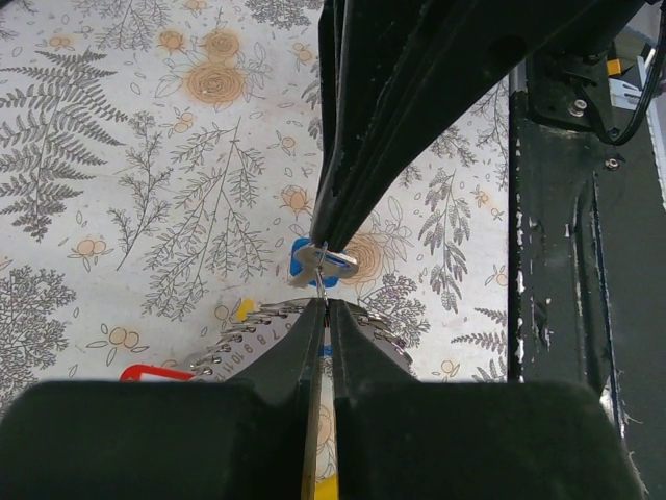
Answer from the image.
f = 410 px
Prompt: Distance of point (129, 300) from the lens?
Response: 23.5 cm

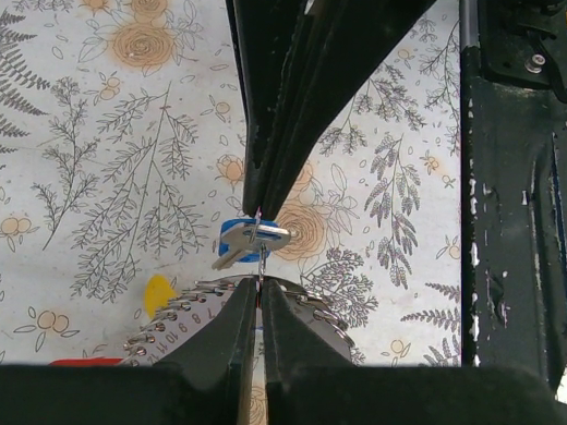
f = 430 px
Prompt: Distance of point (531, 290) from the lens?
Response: 26.3 cm

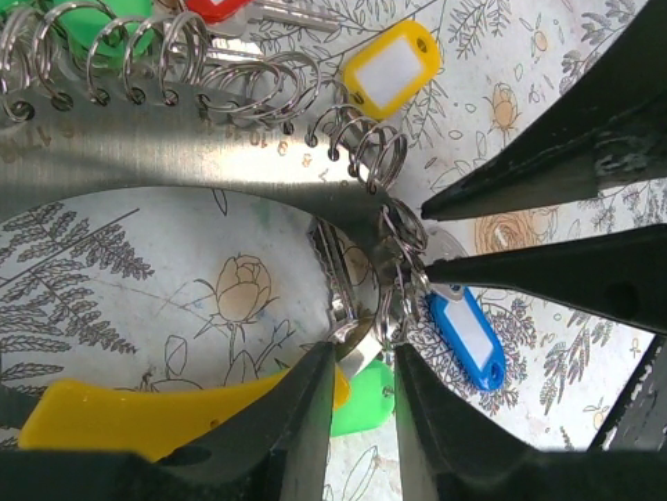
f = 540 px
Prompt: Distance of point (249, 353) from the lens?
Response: 14.8 cm

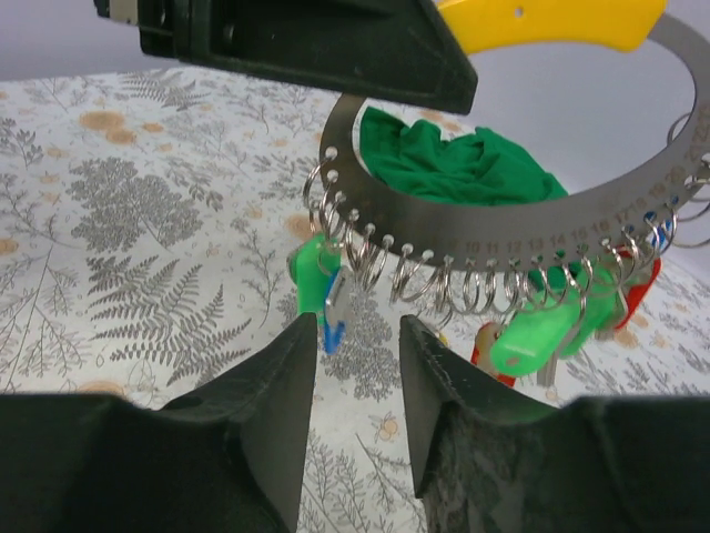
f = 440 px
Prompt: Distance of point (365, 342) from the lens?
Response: 34.5 cm

